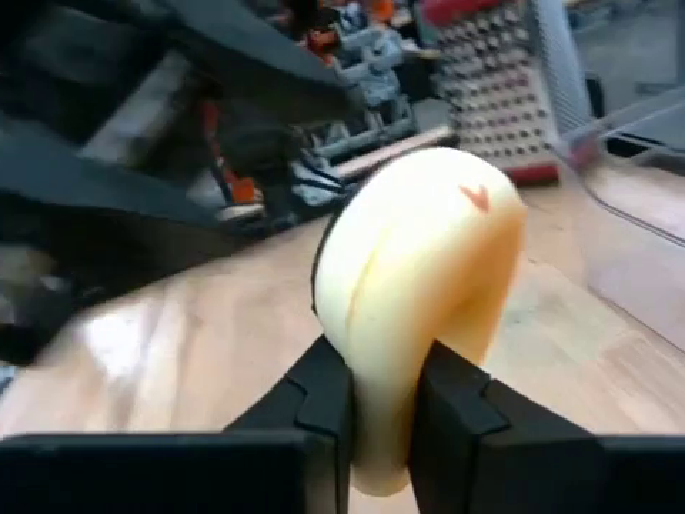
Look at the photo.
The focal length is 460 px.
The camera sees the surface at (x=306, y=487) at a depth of 3.6 cm.
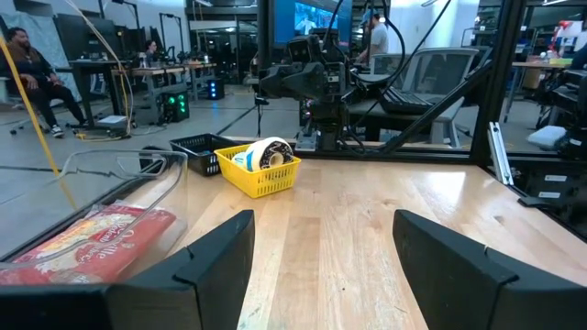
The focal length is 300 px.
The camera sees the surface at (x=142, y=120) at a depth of 487.5 cm.
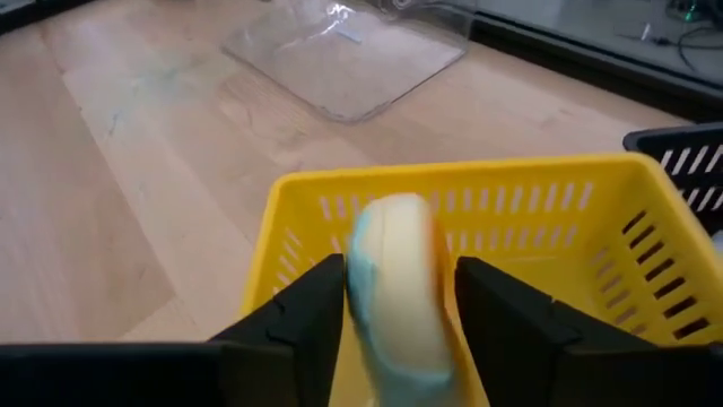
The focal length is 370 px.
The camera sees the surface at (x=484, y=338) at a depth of 8.5 cm.
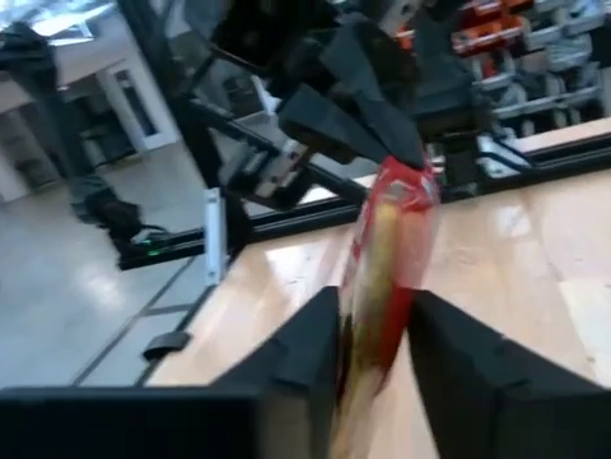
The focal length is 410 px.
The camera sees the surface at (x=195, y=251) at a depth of 73.6 cm.
